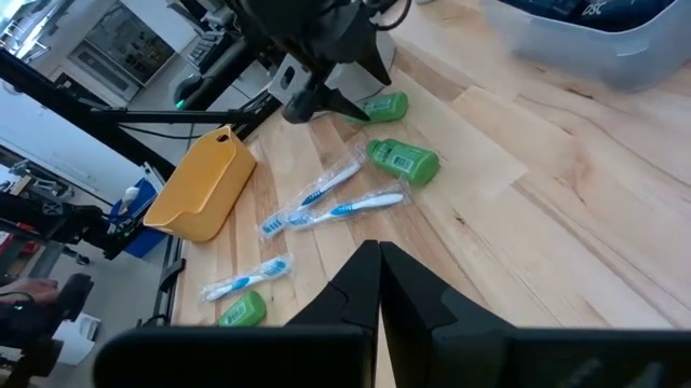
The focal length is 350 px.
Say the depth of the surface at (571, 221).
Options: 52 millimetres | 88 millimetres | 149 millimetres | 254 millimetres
254 millimetres
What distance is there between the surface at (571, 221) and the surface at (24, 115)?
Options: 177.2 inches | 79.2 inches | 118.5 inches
177.2 inches
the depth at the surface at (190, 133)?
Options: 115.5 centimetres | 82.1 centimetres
82.1 centimetres
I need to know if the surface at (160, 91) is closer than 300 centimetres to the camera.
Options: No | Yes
No
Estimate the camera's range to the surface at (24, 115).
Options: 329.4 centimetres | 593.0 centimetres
329.4 centimetres
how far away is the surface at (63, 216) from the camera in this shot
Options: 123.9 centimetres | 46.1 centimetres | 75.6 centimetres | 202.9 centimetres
75.6 centimetres
